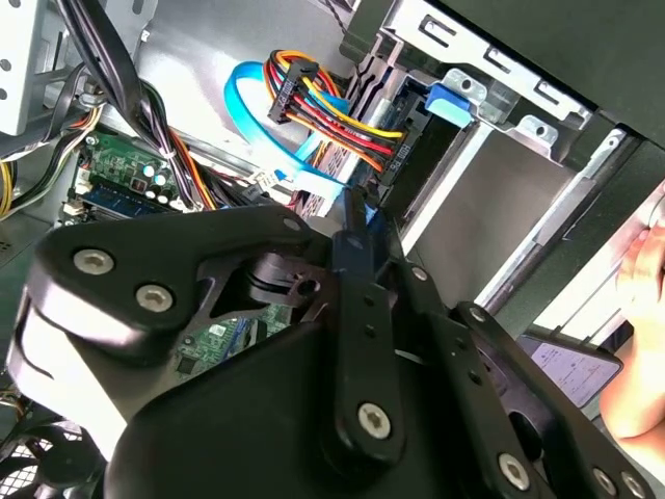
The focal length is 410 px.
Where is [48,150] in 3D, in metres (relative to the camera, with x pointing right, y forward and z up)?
(-0.205, 0.294, 0.070)

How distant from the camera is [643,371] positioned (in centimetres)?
42.2

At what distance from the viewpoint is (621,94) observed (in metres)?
0.138

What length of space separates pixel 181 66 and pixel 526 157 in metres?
0.230

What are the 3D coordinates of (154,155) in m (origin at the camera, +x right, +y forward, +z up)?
(-0.127, 0.294, 0.066)

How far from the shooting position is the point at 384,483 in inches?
2.47

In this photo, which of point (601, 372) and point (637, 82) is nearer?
point (637, 82)

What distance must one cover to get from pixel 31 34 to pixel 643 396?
22.59 inches

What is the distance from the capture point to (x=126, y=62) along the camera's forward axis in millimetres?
172

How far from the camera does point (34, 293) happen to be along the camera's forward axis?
66mm

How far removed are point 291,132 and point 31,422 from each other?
0.303 metres

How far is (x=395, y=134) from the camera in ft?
0.499

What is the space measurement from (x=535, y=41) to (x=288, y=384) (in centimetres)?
12.8

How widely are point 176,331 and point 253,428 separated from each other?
20 mm

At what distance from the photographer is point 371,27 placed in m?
0.128

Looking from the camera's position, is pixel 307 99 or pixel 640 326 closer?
pixel 307 99

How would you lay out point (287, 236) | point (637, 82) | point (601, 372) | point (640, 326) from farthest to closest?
point (601, 372) → point (640, 326) → point (637, 82) → point (287, 236)

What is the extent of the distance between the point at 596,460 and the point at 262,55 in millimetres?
283

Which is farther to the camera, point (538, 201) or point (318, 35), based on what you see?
point (318, 35)

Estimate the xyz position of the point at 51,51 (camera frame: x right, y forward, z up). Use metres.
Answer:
(-0.179, 0.260, 0.125)

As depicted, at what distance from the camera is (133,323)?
64mm

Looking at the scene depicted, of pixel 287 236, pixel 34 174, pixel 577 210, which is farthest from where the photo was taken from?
pixel 34 174

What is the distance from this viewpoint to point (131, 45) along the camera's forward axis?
221 mm
